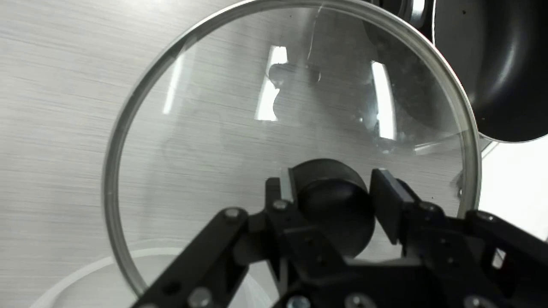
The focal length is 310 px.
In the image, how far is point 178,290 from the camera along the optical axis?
8.4cm

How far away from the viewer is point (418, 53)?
19.9cm

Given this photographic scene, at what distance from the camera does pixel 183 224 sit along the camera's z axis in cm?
33.8

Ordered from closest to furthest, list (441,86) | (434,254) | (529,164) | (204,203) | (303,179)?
(434,254) < (303,179) < (441,86) < (204,203) < (529,164)

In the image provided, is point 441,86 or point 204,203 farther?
point 204,203

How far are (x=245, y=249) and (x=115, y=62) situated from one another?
254 millimetres

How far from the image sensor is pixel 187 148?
324 millimetres

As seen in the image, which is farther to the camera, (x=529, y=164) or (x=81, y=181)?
(x=529, y=164)

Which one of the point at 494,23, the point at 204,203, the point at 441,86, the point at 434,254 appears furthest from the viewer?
the point at 494,23

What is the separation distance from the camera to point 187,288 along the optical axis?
0.08m

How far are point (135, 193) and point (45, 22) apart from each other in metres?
0.17

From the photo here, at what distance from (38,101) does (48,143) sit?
38 mm

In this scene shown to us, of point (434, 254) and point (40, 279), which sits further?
point (40, 279)

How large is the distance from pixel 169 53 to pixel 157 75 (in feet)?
0.05

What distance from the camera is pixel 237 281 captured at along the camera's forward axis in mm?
116

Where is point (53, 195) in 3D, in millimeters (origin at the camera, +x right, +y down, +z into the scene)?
(-210, 39, 299)

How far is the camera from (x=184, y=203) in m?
0.33

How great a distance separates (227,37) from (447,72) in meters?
0.20

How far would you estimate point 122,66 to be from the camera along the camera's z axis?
0.29 meters

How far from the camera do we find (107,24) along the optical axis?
284 millimetres

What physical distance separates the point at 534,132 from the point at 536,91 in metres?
0.06

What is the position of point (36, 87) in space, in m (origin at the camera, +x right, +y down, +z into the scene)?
(-0.210, -0.061, 0.279)

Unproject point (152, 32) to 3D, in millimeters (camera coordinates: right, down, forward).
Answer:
(-114, -116, 295)
